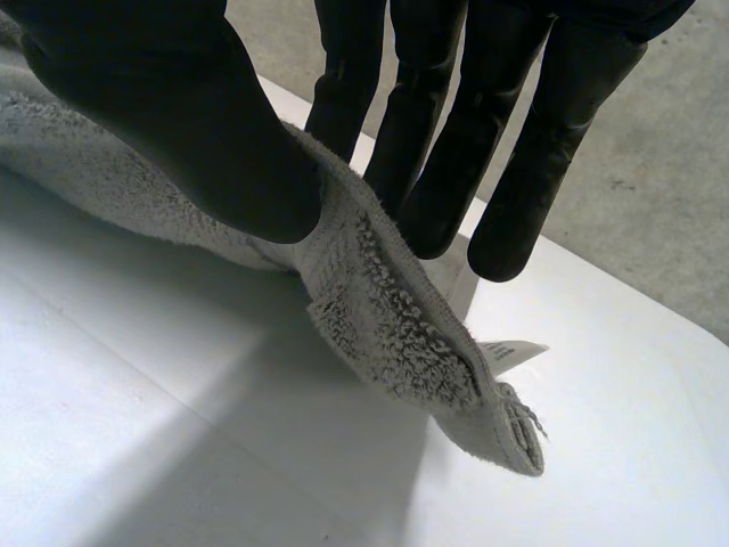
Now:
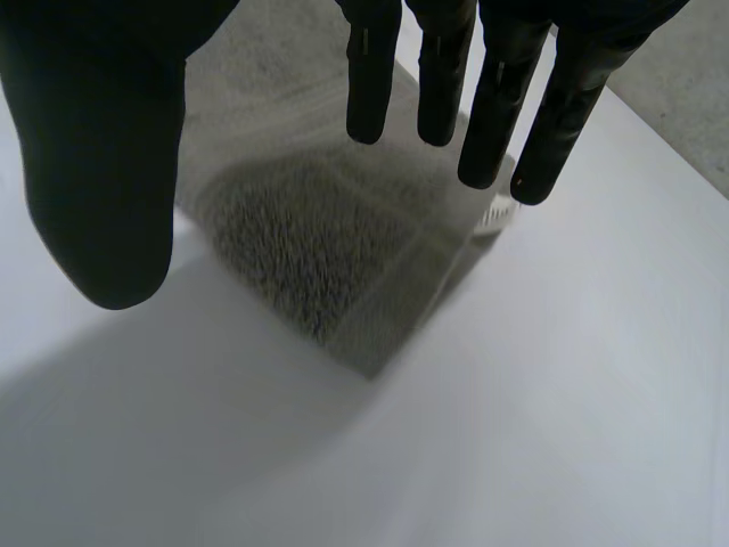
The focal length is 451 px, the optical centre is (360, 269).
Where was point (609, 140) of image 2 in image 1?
[536, 275]
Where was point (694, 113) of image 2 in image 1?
[591, 228]
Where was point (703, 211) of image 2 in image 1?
[635, 319]
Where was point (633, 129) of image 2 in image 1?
[549, 254]
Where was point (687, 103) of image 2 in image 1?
[582, 221]
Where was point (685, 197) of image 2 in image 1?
[616, 311]
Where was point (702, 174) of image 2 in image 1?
[616, 277]
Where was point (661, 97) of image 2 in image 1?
[560, 219]
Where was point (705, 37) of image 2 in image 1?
[578, 169]
